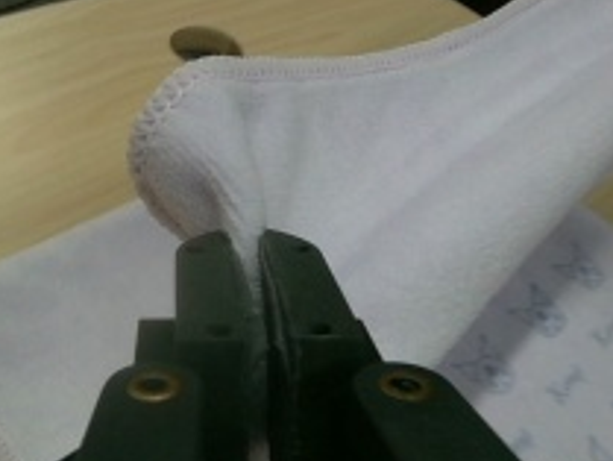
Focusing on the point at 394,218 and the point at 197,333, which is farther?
the point at 394,218

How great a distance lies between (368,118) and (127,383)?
116mm

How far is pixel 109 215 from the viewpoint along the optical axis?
288 millimetres

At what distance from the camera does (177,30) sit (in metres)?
0.42

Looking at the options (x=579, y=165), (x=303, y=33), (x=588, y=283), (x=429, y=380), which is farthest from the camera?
(x=303, y=33)

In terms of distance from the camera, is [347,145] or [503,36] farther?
[503,36]

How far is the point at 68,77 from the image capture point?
14.14 inches

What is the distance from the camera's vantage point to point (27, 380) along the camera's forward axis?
0.22 metres

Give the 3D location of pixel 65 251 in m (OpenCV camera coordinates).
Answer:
(-0.104, 0.009, 0.262)

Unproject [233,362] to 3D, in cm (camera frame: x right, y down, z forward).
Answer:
(-0.9, 1.6, 7.6)

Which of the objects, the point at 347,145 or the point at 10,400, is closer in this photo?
the point at 347,145

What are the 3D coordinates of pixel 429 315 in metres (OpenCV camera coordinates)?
(0.027, 0.019, 0.151)

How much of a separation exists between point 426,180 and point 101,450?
13.0 cm

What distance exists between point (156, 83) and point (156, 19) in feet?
0.24

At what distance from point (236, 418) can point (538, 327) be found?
29.5 centimetres

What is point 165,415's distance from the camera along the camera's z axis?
0.210 feet

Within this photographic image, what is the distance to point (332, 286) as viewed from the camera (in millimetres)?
89

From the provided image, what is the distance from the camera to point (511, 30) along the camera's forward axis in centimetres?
21.9

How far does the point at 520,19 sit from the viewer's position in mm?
224

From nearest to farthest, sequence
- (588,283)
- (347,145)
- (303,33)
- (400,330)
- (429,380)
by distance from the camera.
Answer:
(429,380) → (400,330) → (347,145) → (588,283) → (303,33)

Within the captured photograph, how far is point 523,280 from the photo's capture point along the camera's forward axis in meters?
0.36

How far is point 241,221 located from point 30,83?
289 mm

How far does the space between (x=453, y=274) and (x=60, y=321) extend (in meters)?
0.16
